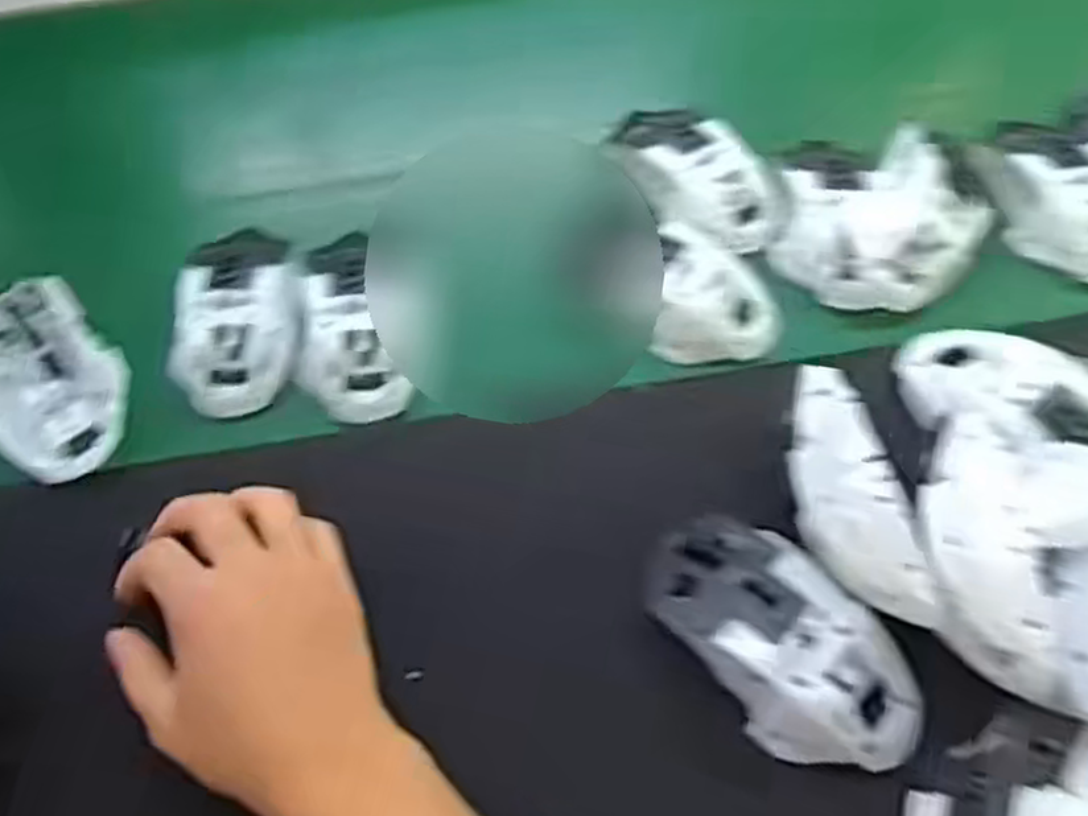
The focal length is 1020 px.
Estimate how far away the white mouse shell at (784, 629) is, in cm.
42.1
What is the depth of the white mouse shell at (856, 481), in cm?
42.7
